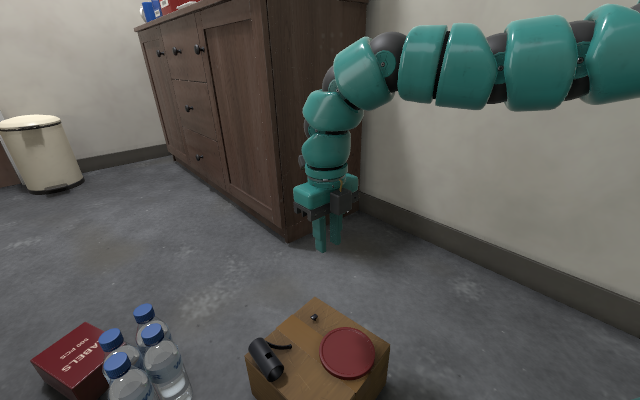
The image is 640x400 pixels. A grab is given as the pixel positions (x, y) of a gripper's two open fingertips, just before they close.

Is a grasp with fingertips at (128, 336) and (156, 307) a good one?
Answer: Yes

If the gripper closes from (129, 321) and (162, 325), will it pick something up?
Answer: Yes

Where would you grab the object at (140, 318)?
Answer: [[131, 329], [161, 314]]

